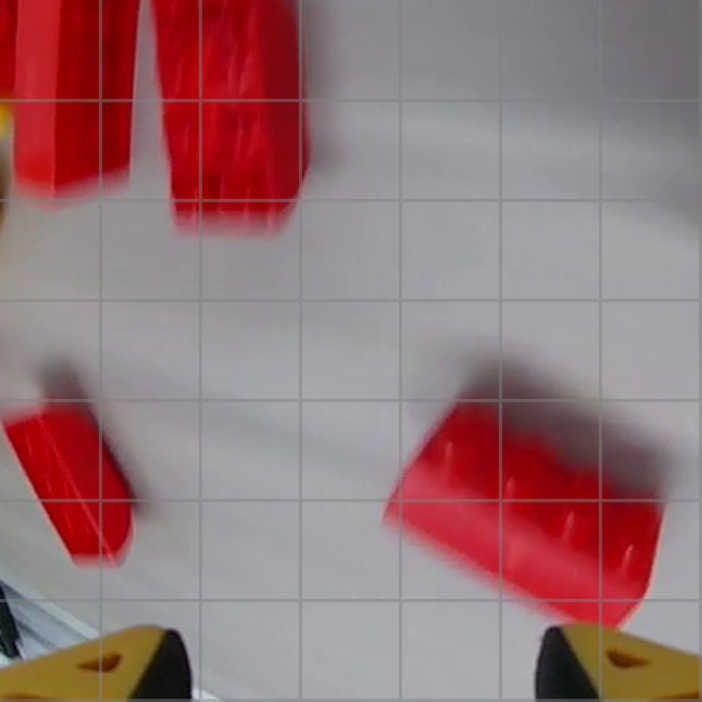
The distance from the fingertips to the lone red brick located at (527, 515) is 72 mm.
